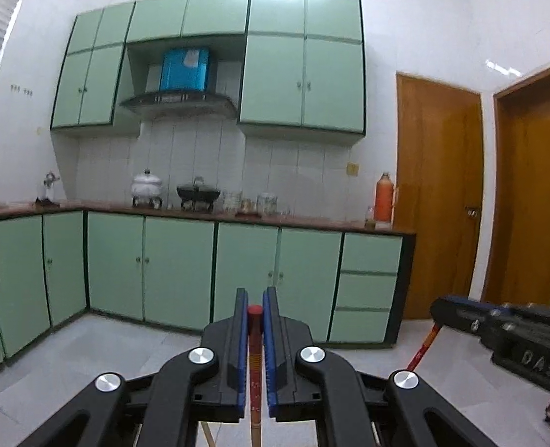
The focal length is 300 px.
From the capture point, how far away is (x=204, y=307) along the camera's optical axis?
1762 millimetres

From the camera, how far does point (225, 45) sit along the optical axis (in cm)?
183.8

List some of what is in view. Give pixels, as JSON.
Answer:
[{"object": "chopstick", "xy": [254, 376]}]

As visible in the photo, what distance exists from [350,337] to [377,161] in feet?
4.228

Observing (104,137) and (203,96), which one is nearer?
(203,96)

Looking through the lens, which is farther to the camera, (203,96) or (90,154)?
(90,154)

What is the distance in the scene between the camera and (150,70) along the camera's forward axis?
7.024ft

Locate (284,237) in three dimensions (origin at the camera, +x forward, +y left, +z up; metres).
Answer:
(1.699, -0.051, -0.080)

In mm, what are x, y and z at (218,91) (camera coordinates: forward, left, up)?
(2162, 427, 1025)

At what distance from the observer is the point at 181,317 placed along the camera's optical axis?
177.7cm

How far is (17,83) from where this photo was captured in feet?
4.375

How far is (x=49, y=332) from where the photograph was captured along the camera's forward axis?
4.554ft

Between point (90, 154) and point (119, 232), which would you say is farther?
point (90, 154)

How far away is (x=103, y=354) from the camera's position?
1.350 metres

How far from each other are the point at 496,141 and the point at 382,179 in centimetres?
129.6

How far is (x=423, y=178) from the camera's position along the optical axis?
85.55 inches

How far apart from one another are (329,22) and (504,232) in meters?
2.151

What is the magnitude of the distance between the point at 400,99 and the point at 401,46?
1.676 ft
